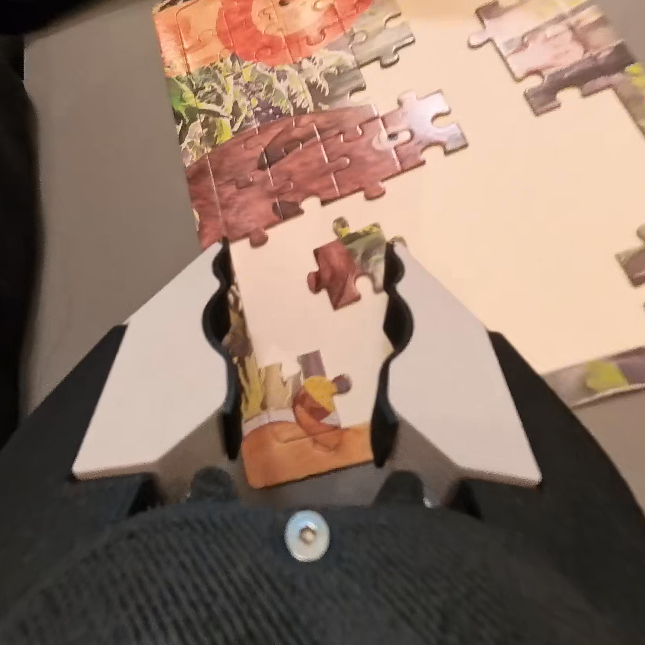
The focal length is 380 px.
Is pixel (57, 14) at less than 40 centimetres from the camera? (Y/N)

Y

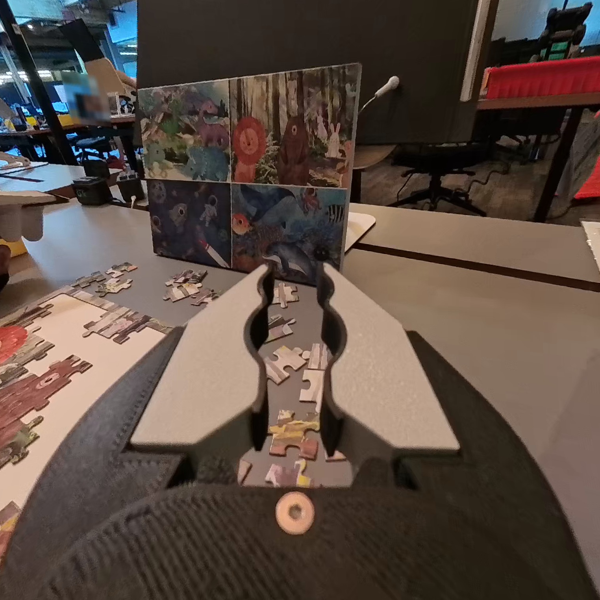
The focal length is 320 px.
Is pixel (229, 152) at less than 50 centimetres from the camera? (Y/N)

Y

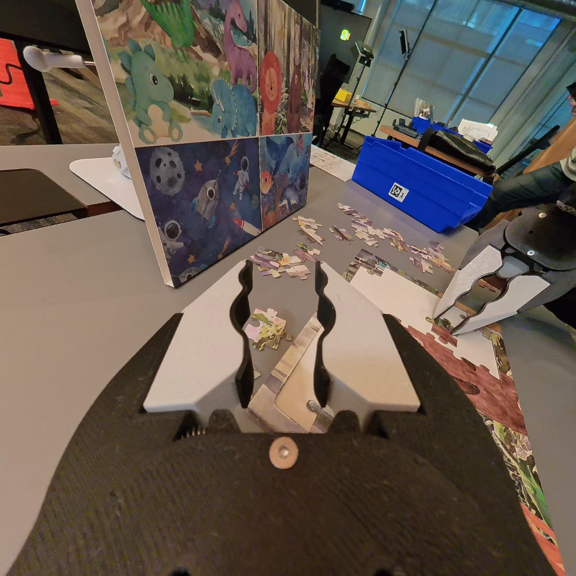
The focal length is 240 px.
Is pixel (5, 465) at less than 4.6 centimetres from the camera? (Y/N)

N

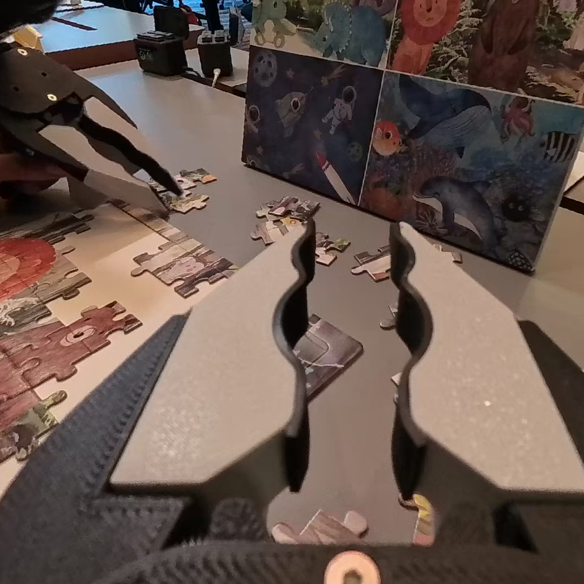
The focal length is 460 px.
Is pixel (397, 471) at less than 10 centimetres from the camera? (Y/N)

N

